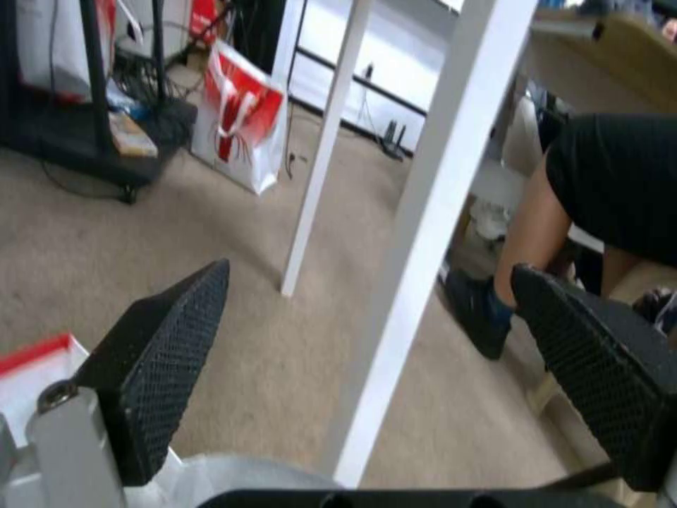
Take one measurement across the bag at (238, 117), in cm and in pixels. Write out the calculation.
Physical size ~ 30.5 cm
Edges: (199, 109), (285, 127)
Size in the image = sqrt((285 - 199)**2 + (127 - 109)**2) = 88 px
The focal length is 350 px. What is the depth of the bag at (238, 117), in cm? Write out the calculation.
Distance from the camera = focal length * physical size / size in the image = 350 * 30.5 / 88 = 121.3 cm
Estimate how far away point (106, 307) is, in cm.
62.1
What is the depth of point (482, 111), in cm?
23.3
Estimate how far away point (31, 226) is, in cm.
69.5
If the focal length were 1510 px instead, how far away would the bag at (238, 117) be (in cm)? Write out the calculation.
Distance from the camera = focal length * physical size / size in the image = 1510 * 30.5 / 88 = 523.4 cm
